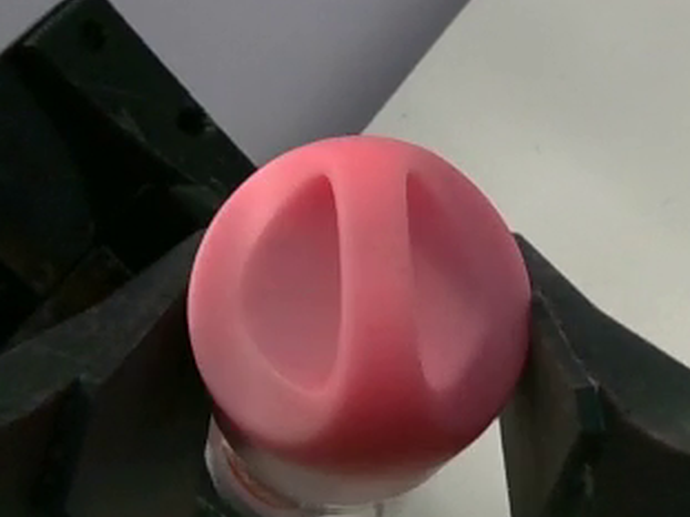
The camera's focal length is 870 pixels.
### What width must the gripper clear to close on the pink cap?
1. 10 centimeters 2. 4 centimeters 3. 6 centimeters
2.

### Estimate how far from the lens the pink cap is.
1. 10 centimeters 2. 20 centimeters 3. 39 centimeters
1.

